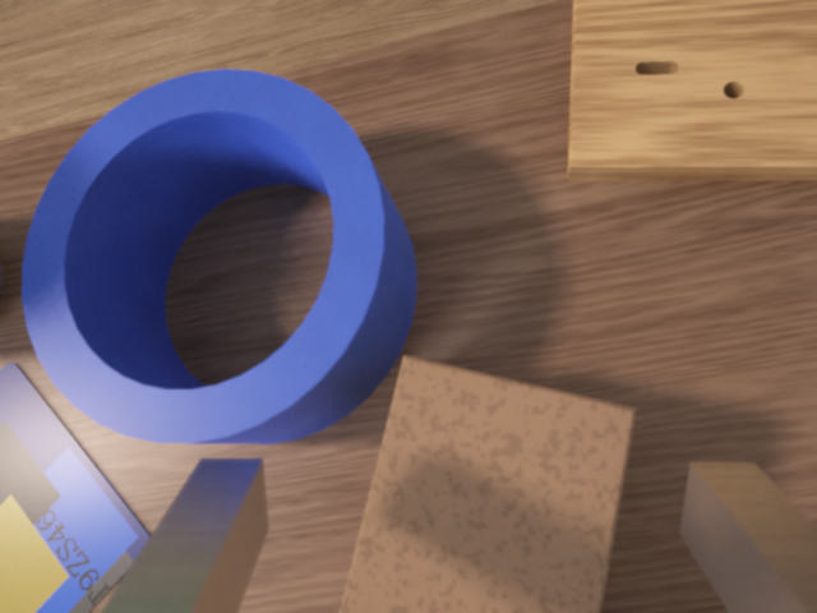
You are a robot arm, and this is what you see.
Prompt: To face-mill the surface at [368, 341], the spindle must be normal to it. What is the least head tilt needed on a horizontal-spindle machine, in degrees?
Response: 0 degrees

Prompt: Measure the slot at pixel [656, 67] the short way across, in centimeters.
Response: 0.5cm

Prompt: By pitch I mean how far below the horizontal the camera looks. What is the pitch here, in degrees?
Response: 73 degrees

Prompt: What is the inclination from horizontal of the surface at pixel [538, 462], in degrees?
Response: 0 degrees

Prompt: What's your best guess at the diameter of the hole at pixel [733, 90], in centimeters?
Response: 0.6cm

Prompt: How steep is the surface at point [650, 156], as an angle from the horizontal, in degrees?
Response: 0 degrees

